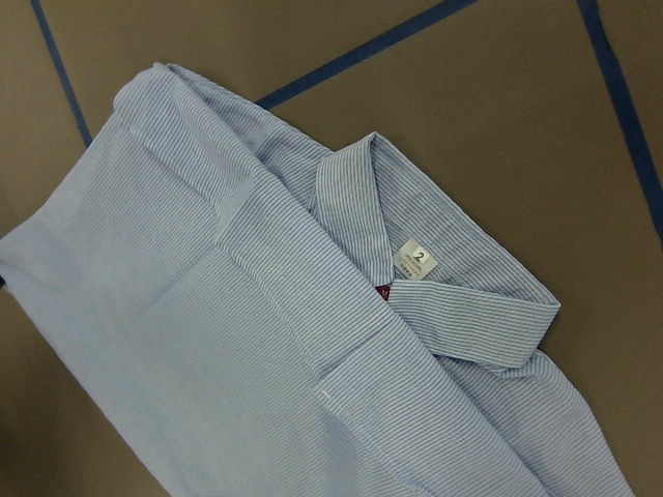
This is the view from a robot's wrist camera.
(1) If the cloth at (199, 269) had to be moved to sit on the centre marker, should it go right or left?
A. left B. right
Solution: B
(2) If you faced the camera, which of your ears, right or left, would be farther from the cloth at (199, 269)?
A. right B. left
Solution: B
